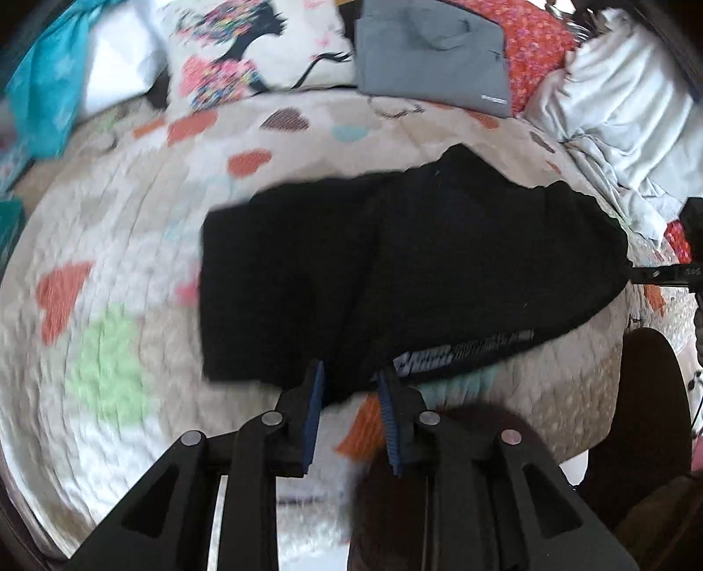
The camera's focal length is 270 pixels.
Question: From the viewpoint of this shot, is the spot at [425, 118] under 80 cm away? True or false?
Answer: true

Question: Is the separation between the spot at [164, 436] and the camera under 7 cm? True or false?
Answer: false

Question: Quick one: depth of the spot at [483, 351]?
Answer: 16.5 cm

Question: Guess how far the spot at [367, 146] is from the lens.
Answer: 31.4 cm

Question: How far away does the spot at [260, 241] sit from the point where this was shot?
Answer: 16.7 cm

Question: What is the distance between the spot at [260, 241] and the spot at [483, 351], measured point to point?
Answer: 16.5 cm

Question: What's the distance from my viewpoint to the spot at [341, 471]?
Answer: 14.9 cm

Question: So how far away from us is the spot at [226, 294] in this picture?
Answer: 15.1 cm

